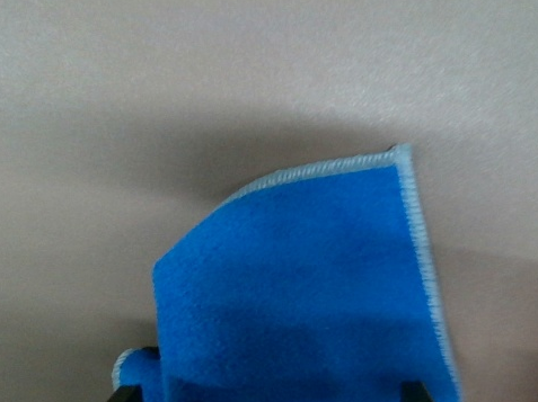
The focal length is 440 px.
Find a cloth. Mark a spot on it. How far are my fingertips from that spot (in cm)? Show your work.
Where the fingertips would meet: at (274, 389), depth ≈ 16.4 cm
Cloth: at (298, 301), depth ≈ 16.5 cm
Forward = object depth − fingertip depth = 16.5 − 16.4 = 0.1 cm
Right of the fingertips ≈ 0.9 cm
Down from the fingertips ≈ -3.3 cm
Straight-line distance = √(forward² + right² + down²) = √(0.1² + 0.9² + (-3.3)²) = 3.4 cm
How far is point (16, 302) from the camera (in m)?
0.213
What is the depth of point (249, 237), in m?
0.164
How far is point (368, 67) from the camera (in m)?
0.171
